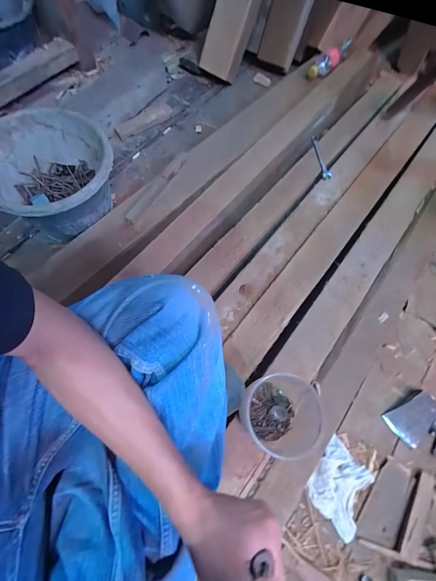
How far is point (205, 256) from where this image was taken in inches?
22.63

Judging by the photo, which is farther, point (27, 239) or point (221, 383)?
point (27, 239)

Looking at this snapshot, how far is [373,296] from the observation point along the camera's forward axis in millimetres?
547

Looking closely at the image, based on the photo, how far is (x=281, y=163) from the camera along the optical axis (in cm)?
73.9

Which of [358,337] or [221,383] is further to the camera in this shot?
[358,337]

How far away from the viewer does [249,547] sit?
0.224m

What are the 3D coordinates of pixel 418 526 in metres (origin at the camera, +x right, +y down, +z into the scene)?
(0.376, 0.442, 0.495)

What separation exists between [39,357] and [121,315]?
0.283 feet

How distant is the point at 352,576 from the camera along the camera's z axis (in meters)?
0.471

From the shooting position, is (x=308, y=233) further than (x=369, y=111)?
No

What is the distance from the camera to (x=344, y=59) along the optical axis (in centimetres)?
86.2

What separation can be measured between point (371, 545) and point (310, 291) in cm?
48.2

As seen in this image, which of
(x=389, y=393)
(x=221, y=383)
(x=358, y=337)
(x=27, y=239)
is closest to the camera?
(x=221, y=383)

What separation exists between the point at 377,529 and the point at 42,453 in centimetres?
59.7

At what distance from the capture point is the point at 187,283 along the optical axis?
0.313 meters

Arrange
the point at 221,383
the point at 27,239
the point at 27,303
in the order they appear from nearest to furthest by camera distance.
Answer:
the point at 27,303 < the point at 221,383 < the point at 27,239

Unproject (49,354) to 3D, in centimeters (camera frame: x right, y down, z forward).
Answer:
(-16.0, 6.1, 25.2)

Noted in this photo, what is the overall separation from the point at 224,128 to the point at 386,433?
874mm

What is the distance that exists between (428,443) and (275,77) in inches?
45.32

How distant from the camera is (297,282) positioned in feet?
1.810

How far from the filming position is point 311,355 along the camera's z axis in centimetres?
49.5

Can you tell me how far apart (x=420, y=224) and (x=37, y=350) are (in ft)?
2.513

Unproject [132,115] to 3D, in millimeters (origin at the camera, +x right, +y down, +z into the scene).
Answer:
(-297, -611, 923)
